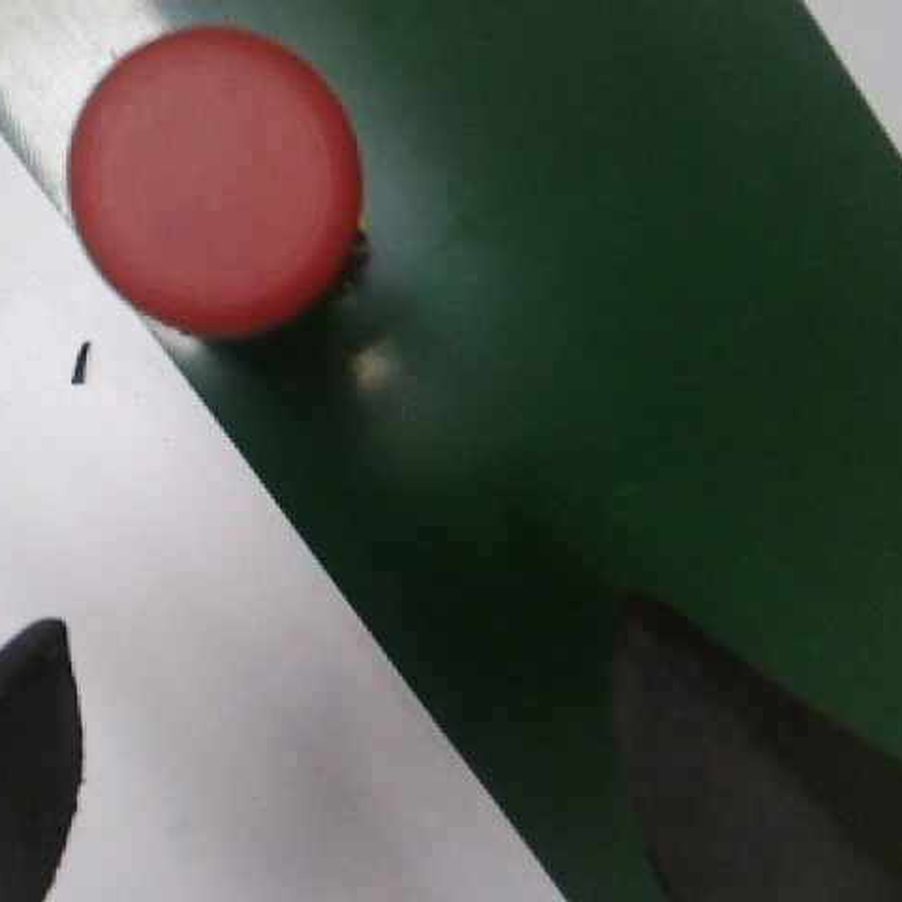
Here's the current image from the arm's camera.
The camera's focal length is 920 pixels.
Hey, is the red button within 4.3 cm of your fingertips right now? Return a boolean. false
